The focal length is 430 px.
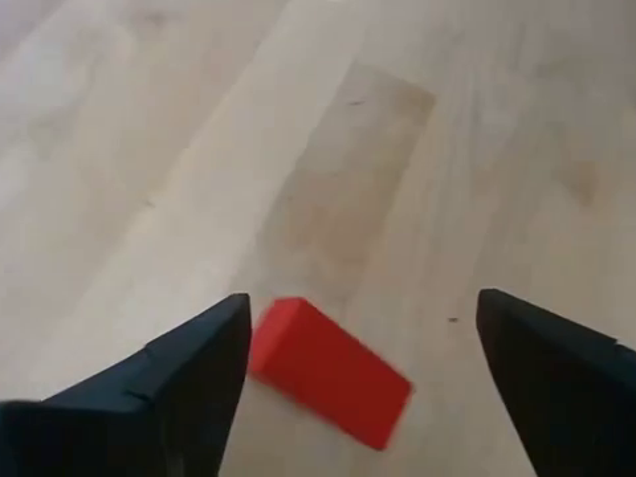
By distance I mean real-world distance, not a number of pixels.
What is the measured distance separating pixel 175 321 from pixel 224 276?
0.03 meters

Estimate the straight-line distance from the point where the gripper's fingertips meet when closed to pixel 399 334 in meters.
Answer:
0.07

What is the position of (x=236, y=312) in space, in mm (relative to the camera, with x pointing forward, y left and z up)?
(94, 18, -16)

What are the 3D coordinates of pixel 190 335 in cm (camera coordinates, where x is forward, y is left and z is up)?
(8.0, 2.4, -1.8)

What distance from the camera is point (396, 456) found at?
0.16m

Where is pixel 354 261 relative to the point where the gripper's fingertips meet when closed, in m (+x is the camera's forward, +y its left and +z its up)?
(0.075, -0.005, 0.010)

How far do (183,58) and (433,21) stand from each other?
144 millimetres

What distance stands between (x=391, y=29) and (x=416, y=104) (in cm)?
5.2

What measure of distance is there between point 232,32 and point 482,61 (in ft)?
0.46

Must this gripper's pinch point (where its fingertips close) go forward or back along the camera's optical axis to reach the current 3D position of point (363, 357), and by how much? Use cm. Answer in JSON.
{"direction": "forward", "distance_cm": 4.5}

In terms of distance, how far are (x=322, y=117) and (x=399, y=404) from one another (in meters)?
0.14

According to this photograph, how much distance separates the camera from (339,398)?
0.490 feet

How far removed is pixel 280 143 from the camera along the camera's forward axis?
0.20 m

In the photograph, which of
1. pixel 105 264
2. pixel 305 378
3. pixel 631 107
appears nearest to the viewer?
pixel 305 378

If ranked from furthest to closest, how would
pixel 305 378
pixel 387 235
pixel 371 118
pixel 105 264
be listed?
pixel 371 118
pixel 387 235
pixel 105 264
pixel 305 378

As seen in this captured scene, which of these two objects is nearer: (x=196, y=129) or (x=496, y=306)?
(x=496, y=306)

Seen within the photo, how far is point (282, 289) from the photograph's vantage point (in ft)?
0.57

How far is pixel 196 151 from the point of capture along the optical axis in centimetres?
19.3

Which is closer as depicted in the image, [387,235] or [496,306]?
[496,306]

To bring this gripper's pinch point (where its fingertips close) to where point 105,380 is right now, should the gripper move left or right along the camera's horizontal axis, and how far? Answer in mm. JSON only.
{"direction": "left", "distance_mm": 43}

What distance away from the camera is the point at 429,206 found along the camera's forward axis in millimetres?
200

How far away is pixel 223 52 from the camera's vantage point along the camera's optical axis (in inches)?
8.54

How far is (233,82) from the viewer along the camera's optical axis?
211 millimetres

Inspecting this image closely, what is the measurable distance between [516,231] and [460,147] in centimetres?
5.0

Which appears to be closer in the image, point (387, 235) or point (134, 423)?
point (134, 423)

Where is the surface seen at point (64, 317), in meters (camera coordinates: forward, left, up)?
(0.158, 0.094, -0.029)

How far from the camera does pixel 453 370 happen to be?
172 millimetres
